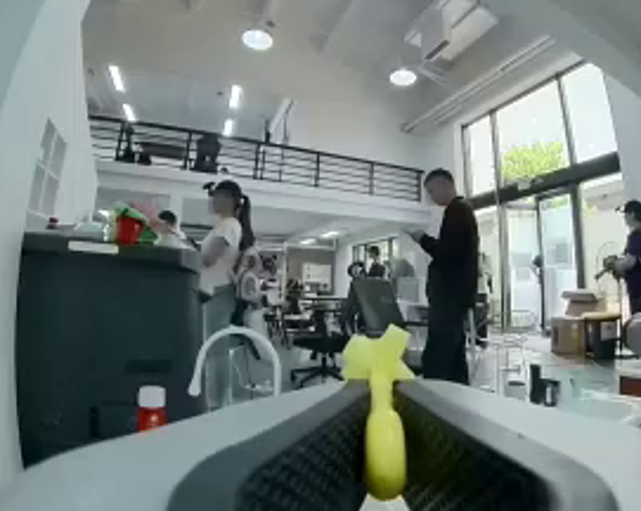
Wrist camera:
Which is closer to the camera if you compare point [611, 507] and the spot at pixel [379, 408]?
Point [611, 507].
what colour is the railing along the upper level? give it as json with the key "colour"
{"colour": "black"}
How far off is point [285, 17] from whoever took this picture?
5.17 m.
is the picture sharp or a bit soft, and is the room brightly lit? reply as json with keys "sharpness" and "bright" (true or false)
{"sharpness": "a bit soft", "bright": true}
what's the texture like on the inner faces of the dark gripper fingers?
they're covered in a fine, bumpy grid-like texture.
